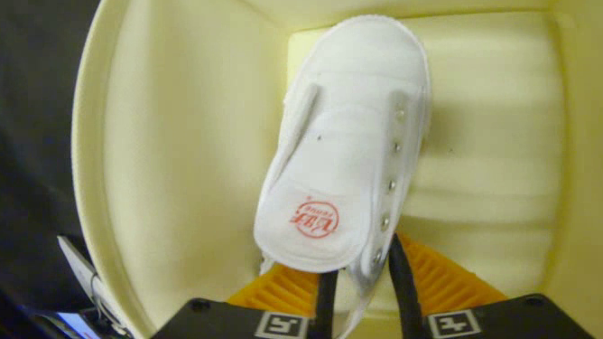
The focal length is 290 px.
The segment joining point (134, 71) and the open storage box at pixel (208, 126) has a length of 0.053 meters.
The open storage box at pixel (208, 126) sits 0.143 meters from the camera.
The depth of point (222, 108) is 0.151 meters.
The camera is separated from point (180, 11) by 0.108 meters.
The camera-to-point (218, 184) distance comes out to 0.156 meters.
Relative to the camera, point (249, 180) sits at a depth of 0.181 meters.
